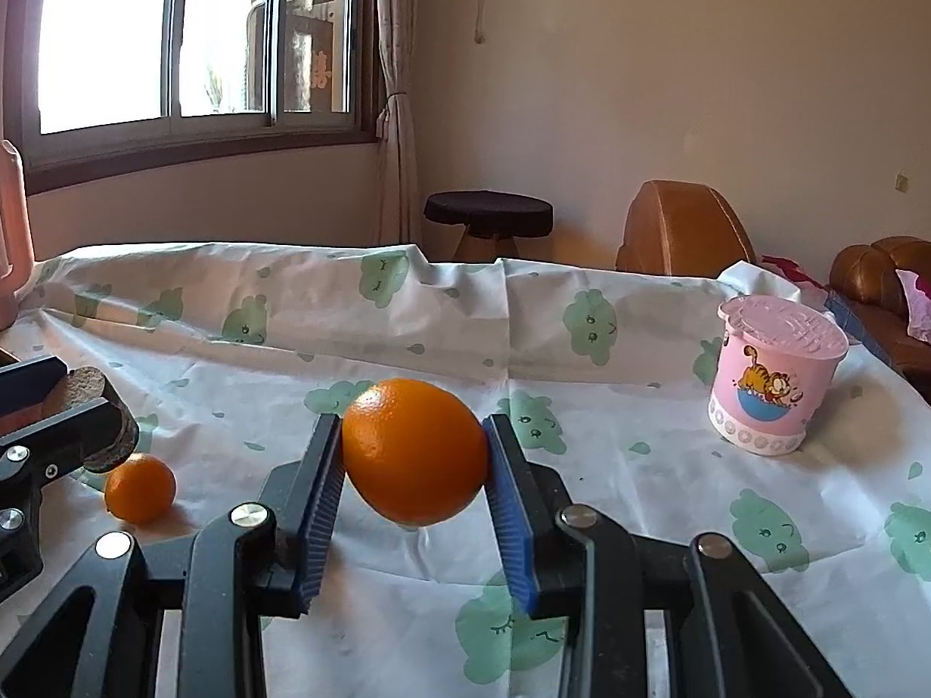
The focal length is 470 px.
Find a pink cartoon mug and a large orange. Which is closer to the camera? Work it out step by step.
Pink cartoon mug: at (780, 358), depth ≈ 21.3 cm
Large orange: at (414, 446), depth ≈ 10.1 cm
Compare the depths: 10.1 < 21.3
Closer to the camera: large orange
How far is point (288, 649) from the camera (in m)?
0.139
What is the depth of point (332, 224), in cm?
213.1
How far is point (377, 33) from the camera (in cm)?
208.2
